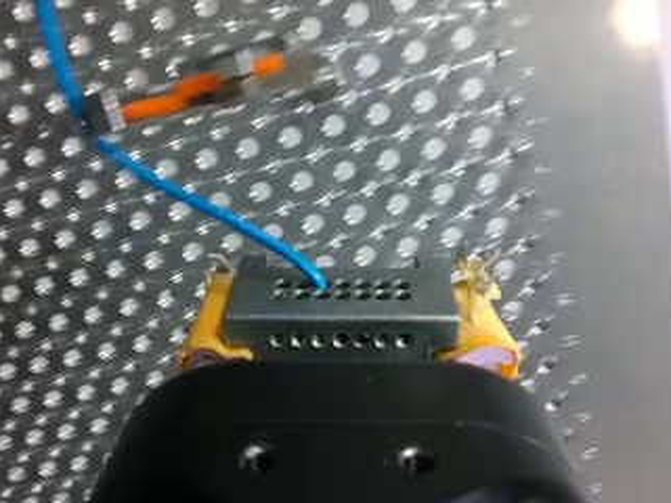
What's the camera depth reading for the dark grey connector near (344,304)? Use meters.
Answer: It's 0.118 m away.
please estimate depth for the spot at (112,36)
Use meters.
Answer: I'd say 0.278 m.
Report the depth value at the spot at (237,401). Use meters.
Answer: Its depth is about 0.082 m.
Please tell me the depth of the spot at (139,334) as seen from the camera. Use meters.
Answer: The camera is 0.320 m from the spot at (139,334).
